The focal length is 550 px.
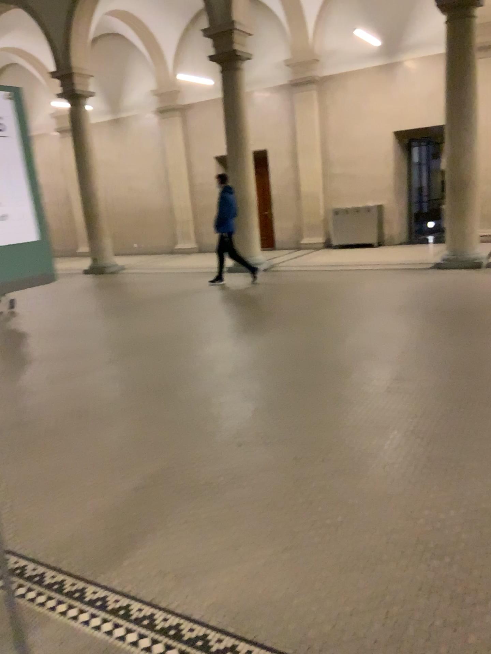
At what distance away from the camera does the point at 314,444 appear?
339 centimetres

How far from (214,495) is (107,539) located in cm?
59

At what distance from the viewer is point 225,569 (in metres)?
2.33

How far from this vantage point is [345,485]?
2.90 metres

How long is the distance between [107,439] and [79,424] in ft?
1.36

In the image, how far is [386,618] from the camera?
2.00m

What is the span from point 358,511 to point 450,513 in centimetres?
42

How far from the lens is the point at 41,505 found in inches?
117

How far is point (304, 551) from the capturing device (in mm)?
2396

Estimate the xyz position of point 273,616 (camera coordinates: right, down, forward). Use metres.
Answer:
(0.11, 1.11, 2.05)

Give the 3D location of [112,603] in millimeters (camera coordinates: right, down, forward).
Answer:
(-530, 1140, 2201)

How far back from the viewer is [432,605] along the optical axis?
2.05 metres

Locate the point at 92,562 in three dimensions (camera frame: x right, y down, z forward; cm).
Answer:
(-68, 109, 246)

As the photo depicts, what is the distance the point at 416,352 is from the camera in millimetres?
4895

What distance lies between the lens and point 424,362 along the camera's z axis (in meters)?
4.62

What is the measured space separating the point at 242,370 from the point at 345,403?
1.16 metres

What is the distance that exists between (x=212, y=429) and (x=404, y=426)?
4.17 ft
